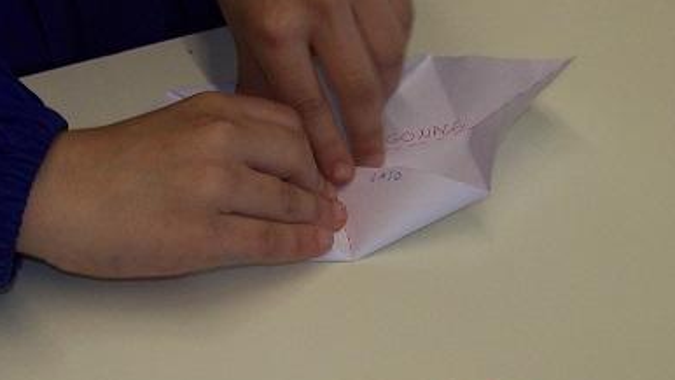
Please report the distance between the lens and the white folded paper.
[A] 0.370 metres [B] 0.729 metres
B
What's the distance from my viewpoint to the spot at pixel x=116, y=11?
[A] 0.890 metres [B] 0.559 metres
A
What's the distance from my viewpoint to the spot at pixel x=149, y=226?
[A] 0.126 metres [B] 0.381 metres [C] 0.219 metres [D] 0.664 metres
D
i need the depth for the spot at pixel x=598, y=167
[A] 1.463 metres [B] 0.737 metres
B
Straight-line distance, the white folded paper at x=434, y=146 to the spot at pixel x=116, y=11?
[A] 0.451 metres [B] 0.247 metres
B
